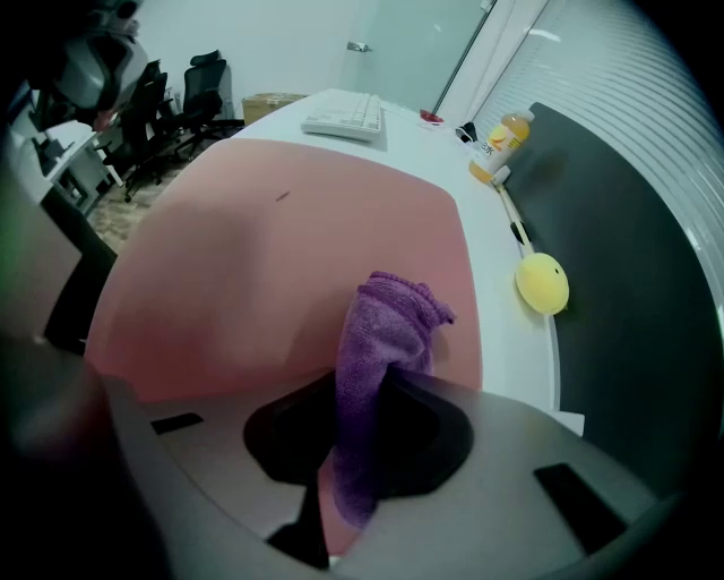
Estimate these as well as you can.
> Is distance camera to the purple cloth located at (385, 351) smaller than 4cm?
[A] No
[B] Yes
A
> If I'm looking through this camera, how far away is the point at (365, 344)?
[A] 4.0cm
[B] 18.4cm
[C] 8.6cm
C
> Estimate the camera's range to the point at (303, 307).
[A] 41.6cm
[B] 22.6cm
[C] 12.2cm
C
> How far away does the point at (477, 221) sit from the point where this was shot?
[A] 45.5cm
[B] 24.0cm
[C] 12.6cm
B
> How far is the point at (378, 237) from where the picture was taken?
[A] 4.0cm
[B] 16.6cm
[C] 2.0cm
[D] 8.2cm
B
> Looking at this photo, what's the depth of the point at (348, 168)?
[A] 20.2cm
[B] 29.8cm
A
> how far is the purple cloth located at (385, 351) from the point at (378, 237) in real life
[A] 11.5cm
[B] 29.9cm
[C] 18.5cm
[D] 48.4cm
A
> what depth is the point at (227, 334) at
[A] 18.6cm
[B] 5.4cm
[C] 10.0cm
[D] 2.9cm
C
